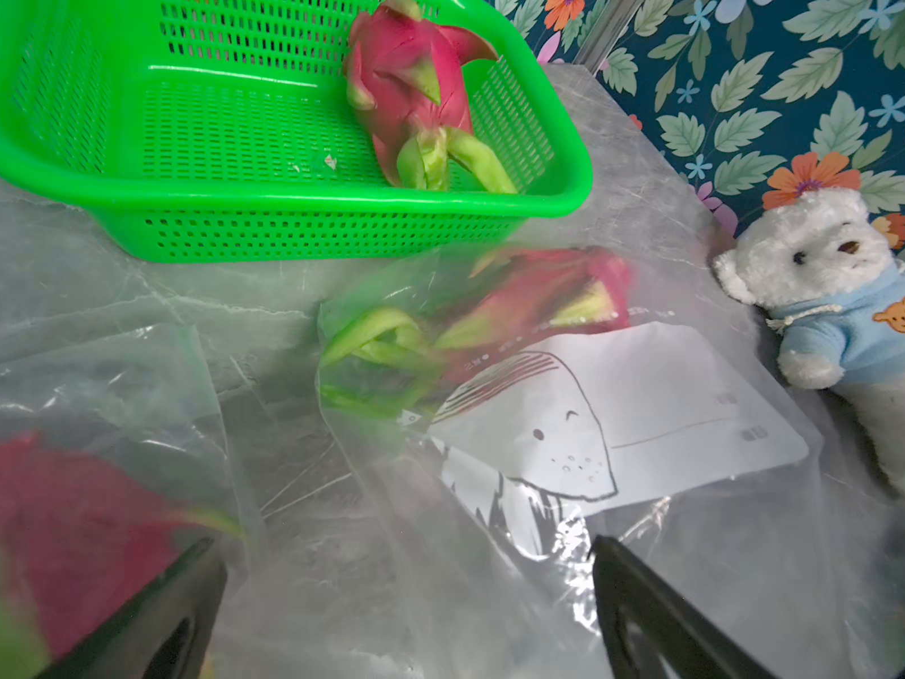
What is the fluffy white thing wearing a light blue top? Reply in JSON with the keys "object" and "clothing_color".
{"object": "plush toy", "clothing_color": "light blue"}
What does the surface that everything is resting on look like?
It is a grey surface with a marble-like pattern of pale veins.
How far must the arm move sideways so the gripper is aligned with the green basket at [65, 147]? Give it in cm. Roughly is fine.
21 left
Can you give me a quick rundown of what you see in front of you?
I see a green plastic basket holding a dragon fruit, and two clear plastic bags that each have a dragon fruit in them. The bag in the middle also has a white sheet with a simple cartoon face on it. A white plush toy in a blue top sits off to the right, near a floral-patterned backdrop.
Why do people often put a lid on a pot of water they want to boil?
A lid traps heat and steam, so the water boils sooner.
